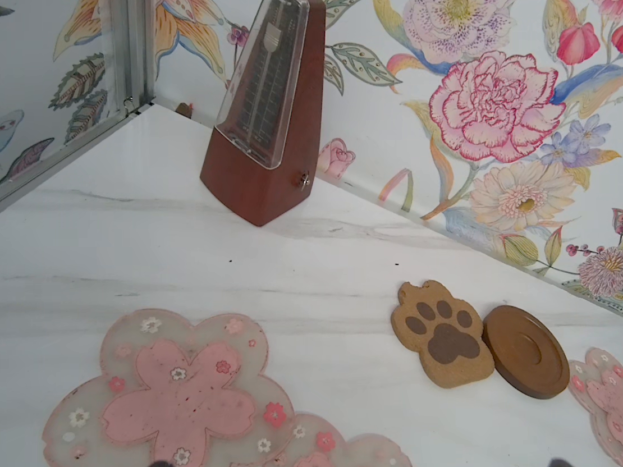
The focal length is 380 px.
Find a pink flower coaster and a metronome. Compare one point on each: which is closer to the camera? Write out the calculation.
Pink flower coaster: at (184, 403), depth ≈ 27.3 cm
Metronome: at (259, 167), depth ≈ 38.0 cm
Depths: 27.3 < 38.0
Closer to the camera: pink flower coaster
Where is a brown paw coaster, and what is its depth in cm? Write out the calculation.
Position in the image: (435, 321)
Opposite edges: (404, 283), (480, 379)
Span in the image = √((480 − 404)² + (379 − 283)²) = 122 px
Physical span ≈ 12.4 cm
Distance = focal length × physical span / span in the image = 380 × 12.4 / 122 = 38.6 cm
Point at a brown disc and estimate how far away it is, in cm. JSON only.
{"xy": [528, 354], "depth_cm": 43.5}
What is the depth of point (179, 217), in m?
0.382
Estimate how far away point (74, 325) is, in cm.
28.0
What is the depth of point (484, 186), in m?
0.539
